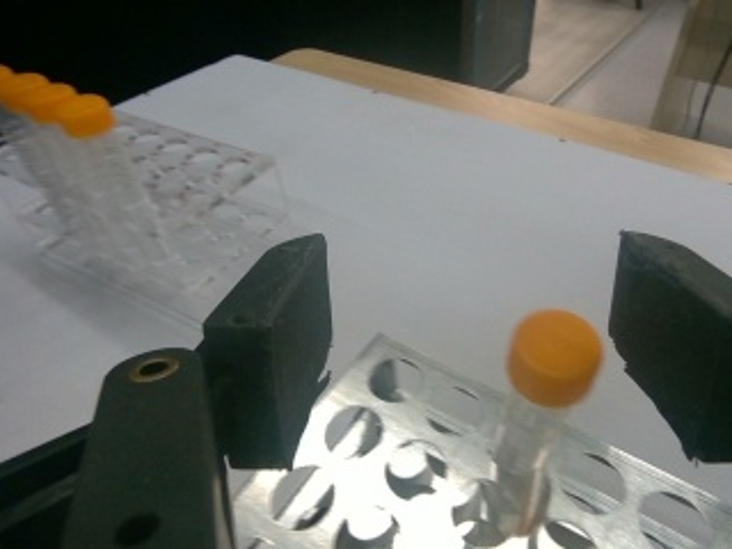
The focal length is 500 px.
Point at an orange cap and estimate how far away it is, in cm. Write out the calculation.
Pixel: (557, 346)
Opposite edges: (545, 406), (564, 312)
Size in pixels = √((564 - 545)² + (406 - 312)²) = 96 px
Actual size ≈ 2.2 cm
Distance = focal length × actual size / size in pixels = 500 × 2.2 / 96 = 11.5 cm
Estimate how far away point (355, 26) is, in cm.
131.1
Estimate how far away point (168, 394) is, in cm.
6.3
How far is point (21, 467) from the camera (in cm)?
6.0
